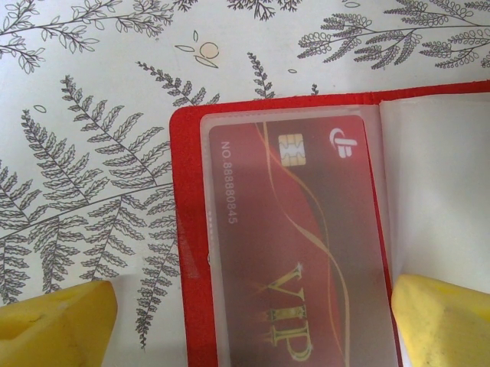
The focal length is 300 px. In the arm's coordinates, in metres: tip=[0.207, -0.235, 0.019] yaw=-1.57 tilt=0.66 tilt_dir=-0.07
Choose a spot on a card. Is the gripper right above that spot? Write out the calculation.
Card: pixel (300, 284)
Going straight down, the gripper lands at: (252, 289)
Gap right in the image ≈ 0.017 m
Gap up in the image ≈ 0.001 m
Image right, in the arm's axes = (cos(yaw), sin(yaw)) = (cos(-1.57), sin(-1.57)) = (0.001, -1.000)
Image up, in the arm's axes = (-sin(yaw), cos(yaw)) = (1.000, 0.001)
Move = gap right × image right + gap up × image up = 0.017 × (0.001, -1.000) + 0.001 × (1.000, 0.001) = (0.001, -0.017) m
Goal = tip + move = (0.207, -0.235) + (0.001, -0.017) = (0.208, -0.252) m
Distance to move = √(0.001² + (-0.017)²) = 0.017 m
Lined up (within 0.02 m)? 0.017 < 0.02, so yes
